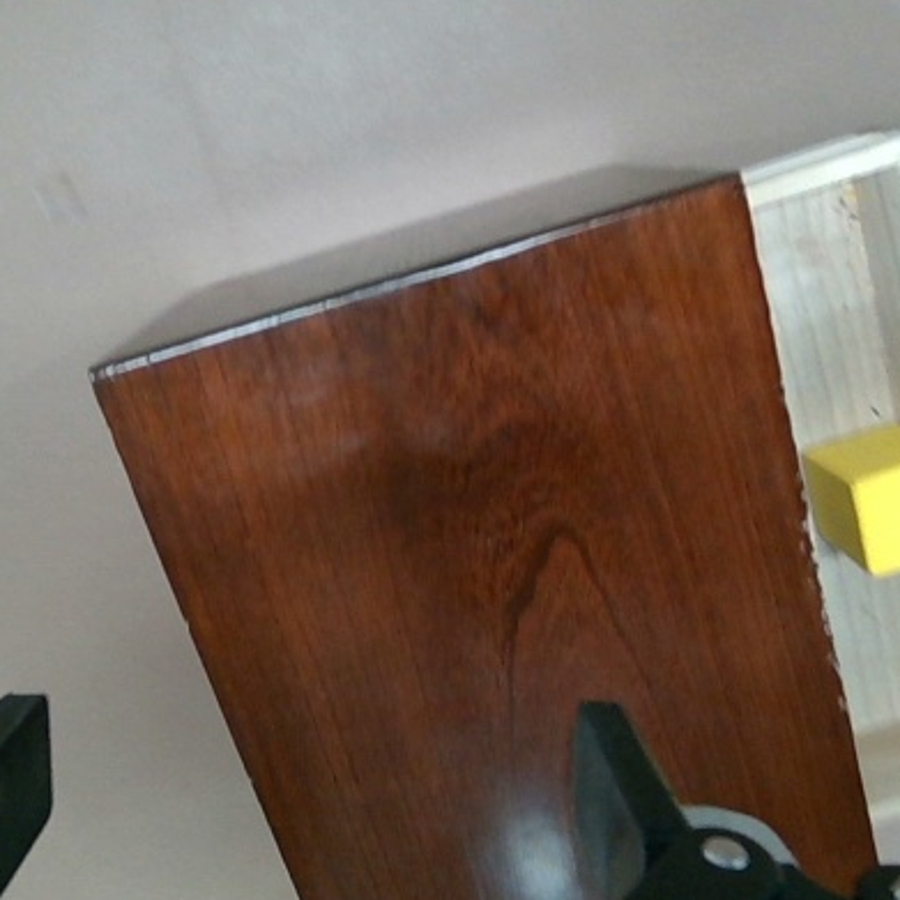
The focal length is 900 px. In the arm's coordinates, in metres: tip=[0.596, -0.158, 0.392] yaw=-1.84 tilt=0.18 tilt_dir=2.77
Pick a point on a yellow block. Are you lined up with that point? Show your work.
Yellow block: at (887, 493)
Where the gripper would land: (353, 411)
Error right in the picture: about 0.236 m
Error up in the picture: about -0.054 m
Picture right, in the arm's axes = (cos(yaw), sin(yaw)) = (cos(-1.84), sin(-1.84)) = (-0.266, -0.964)
Picture up, in the arm's axes = (-sin(yaw), cos(yaw)) = (0.964, -0.266)
Move = error right * picture right + error up * picture up = 0.236 * (-0.266, -0.964) + (-0.054) * (0.964, -0.266) = (-0.115, -0.213) m
Goal = tip + move = (0.596, -0.158) + (-0.115, -0.213) = (0.481, -0.371) m
Length of the move = sqrt((-0.115)^2 + (-0.213)^2) = 0.242 m
Lined up (within 0.02 m)? 0.242 >= 0.02, so no
